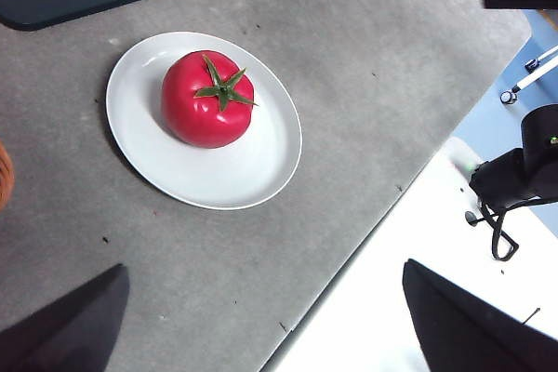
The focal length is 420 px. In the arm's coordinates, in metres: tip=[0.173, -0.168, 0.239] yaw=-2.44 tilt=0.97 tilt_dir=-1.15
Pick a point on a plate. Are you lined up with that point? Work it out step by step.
Plate: pixel (252, 166)
Spot straight below the gripper: (149, 369)
Offset right in the image: about 0.069 m
Offset up in the image: about 0.180 m
Image right, in the arm's axes = (cos(yaw), sin(yaw)) = (cos(-2.44), sin(-2.44)) = (-0.764, -0.645)
Image up, in the arm's axes = (-sin(yaw), cos(yaw)) = (0.645, -0.764)
Move = offset right * image right + offset up * image up = 0.069 * (-0.764, -0.645) + 0.180 * (0.645, -0.764) = (0.063, -0.182) m
Goal = tip + move = (0.173, -0.168) + (0.063, -0.182) = (0.236, -0.350) m
Distance to move = sqrt(0.063^2 + (-0.182)^2) = 0.193 m
Lined up (within 0.02 m)? 0.193 >= 0.02, so no
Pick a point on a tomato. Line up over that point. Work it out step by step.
Tomato: pixel (206, 99)
Spot straight below the gripper: (149, 369)
Offset right in the image: about 0.008 m
Offset up in the image: about 0.198 m
Image right, in the arm's axes = (cos(yaw), sin(yaw)) = (cos(-2.44), sin(-2.44)) = (-0.764, -0.645)
Image up, in the arm's axes = (-sin(yaw), cos(yaw)) = (0.645, -0.764)
Move = offset right * image right + offset up * image up = 0.008 * (-0.764, -0.645) + 0.198 * (0.645, -0.764) = (0.122, -0.156) m
Goal = tip + move = (0.173, -0.168) + (0.122, -0.156) = (0.295, -0.324) m
Distance to move = sqrt(0.122^2 + (-0.156)^2) = 0.198 m
Lined up already (within 0.02 m)? 0.198 >= 0.02, so no
